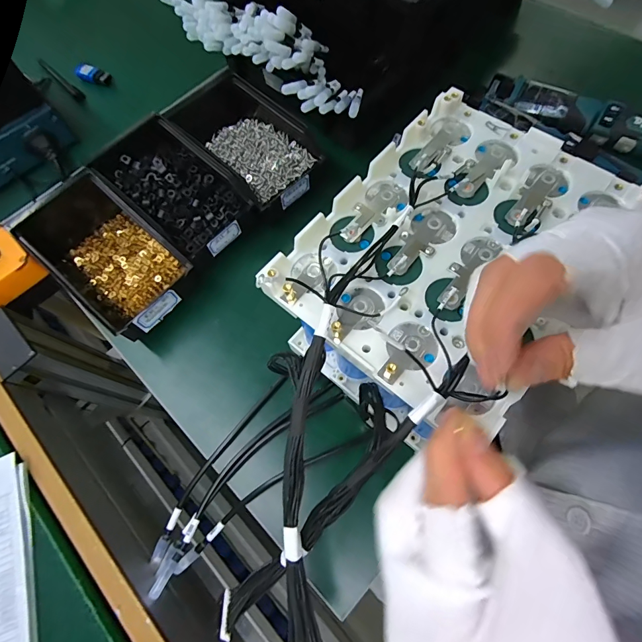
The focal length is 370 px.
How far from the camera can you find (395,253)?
0.268 metres

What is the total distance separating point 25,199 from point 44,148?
0.257 ft

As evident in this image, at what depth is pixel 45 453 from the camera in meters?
0.340

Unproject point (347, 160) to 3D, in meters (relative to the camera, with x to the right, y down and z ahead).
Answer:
(0.036, -0.213, 0.493)

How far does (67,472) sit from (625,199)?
0.511 m

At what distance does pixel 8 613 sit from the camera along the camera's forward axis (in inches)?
11.30

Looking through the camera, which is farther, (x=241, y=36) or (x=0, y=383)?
(x=241, y=36)

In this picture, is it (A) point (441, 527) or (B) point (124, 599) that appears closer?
(A) point (441, 527)

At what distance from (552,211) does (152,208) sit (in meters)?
0.385

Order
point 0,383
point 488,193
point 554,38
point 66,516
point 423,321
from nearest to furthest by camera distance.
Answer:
point 423,321 → point 488,193 → point 66,516 → point 0,383 → point 554,38

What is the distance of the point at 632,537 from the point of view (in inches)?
10.01

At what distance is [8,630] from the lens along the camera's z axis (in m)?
0.281

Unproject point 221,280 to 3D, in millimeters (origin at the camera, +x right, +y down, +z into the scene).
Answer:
(-123, -50, 460)

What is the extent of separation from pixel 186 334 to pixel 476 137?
0.347 m

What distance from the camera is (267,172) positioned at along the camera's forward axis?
0.438 meters

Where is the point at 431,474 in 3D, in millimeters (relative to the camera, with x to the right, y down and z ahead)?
(47, 66, 160)

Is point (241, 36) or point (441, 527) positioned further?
point (241, 36)

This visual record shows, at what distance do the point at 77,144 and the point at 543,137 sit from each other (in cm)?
59.6

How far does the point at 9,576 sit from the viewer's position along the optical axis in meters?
0.299

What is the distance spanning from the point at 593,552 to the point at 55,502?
430mm

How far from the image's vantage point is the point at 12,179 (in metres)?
0.505

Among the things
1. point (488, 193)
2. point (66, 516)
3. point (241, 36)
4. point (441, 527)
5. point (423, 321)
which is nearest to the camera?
point (441, 527)

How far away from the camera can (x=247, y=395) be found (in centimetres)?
41.6
